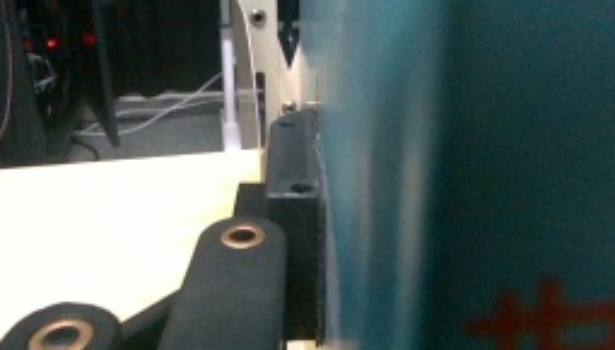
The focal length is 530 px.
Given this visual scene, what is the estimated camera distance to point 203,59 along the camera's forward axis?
199.9 centimetres

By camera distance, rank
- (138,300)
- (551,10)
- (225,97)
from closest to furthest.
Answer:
1. (551,10)
2. (138,300)
3. (225,97)

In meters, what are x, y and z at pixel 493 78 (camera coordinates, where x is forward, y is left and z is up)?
(0.038, -0.014, 0.007)

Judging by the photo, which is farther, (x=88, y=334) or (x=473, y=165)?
(x=88, y=334)

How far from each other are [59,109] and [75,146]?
0.155m

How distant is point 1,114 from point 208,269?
138.9 cm

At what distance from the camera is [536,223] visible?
1.68 inches

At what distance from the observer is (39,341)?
0.209ft

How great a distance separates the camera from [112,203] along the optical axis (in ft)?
1.311

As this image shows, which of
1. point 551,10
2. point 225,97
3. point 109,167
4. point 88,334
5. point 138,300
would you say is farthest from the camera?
point 225,97

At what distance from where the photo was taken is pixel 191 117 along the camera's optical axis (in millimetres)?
1995

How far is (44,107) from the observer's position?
1560mm

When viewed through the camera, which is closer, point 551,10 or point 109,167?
point 551,10

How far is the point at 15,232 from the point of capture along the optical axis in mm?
365

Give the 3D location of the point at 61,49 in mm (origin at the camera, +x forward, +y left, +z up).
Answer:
(1691, 820, 417)

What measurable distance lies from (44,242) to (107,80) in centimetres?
120.6

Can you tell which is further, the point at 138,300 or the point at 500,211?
the point at 138,300

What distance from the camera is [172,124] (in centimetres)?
192.8

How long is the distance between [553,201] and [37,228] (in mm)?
391

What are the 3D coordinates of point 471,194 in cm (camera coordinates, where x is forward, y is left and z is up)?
(4.2, -1.3, -0.1)

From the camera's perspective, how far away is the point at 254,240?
3.26 inches

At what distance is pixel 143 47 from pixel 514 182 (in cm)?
206.8

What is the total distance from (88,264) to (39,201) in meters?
0.098
